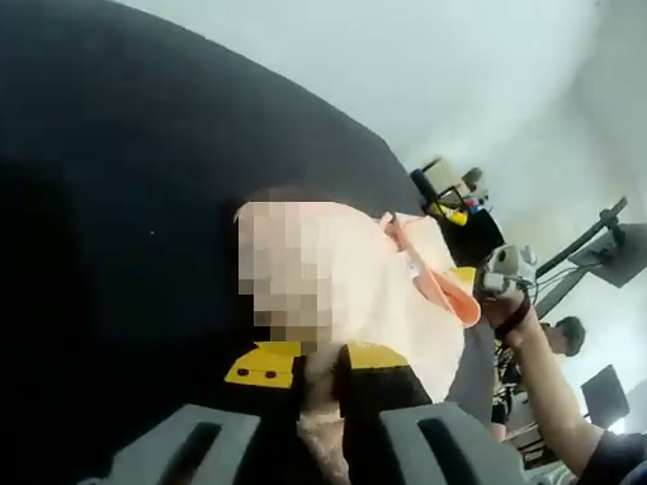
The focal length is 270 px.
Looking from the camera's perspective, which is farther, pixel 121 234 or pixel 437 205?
pixel 437 205

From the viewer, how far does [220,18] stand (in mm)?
253

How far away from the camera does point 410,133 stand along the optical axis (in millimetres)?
883

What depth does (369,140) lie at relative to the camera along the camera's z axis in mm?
614

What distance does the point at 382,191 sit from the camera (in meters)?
0.413

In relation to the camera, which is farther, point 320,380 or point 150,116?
point 150,116

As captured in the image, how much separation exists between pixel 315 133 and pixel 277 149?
125 millimetres

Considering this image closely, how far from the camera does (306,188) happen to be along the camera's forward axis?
225mm

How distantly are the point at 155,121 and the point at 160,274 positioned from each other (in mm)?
101

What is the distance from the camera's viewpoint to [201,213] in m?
0.128

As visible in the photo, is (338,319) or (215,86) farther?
(215,86)

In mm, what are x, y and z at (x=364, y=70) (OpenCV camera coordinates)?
(93, -368, 492)

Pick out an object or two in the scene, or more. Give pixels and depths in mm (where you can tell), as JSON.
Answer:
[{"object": "black table", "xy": [90, 173], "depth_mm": 84}, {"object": "pale pink towel", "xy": [391, 298]}, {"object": "basket", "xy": [459, 205], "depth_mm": 671}]

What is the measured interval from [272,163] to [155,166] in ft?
0.346

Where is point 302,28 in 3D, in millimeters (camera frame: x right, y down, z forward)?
(-31, -342, 333)

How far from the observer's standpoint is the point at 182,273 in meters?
0.104

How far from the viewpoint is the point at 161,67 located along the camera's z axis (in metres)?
0.158

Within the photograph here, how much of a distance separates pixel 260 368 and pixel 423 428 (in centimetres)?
5.7
